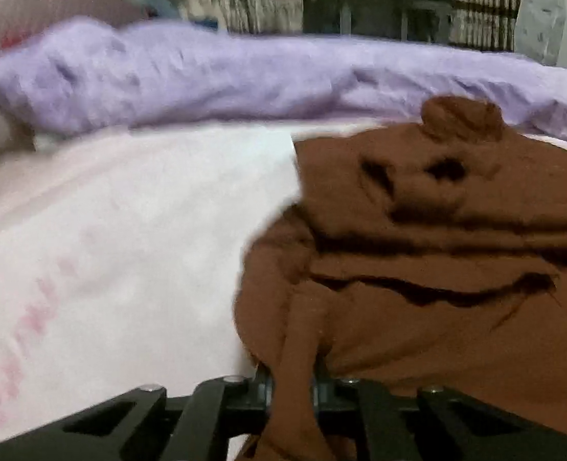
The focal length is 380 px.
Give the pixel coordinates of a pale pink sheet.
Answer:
[104,242]

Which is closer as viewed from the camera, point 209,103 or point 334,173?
point 334,173

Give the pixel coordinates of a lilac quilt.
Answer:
(207, 73)

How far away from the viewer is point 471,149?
337mm

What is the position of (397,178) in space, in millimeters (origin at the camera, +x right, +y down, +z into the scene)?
(84, -40, 277)

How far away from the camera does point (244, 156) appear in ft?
1.551

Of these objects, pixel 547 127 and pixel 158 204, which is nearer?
pixel 158 204

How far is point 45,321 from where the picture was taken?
0.238 meters

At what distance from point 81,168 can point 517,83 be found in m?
0.760

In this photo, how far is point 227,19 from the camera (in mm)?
2103

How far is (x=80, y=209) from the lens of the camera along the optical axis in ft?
1.256

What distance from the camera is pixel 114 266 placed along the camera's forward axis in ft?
0.951

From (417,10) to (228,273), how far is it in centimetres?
363.4

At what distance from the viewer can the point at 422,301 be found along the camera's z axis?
212 millimetres

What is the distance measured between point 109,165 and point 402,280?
16.89 inches

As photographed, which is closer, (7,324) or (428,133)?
(7,324)

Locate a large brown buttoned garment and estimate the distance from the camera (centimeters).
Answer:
(461, 253), 24.4 centimeters

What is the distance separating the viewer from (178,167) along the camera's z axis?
1.494 feet

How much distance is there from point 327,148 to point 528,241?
22.1 centimetres

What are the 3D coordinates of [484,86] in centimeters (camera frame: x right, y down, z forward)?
(35.6, -26.8, 58.4)
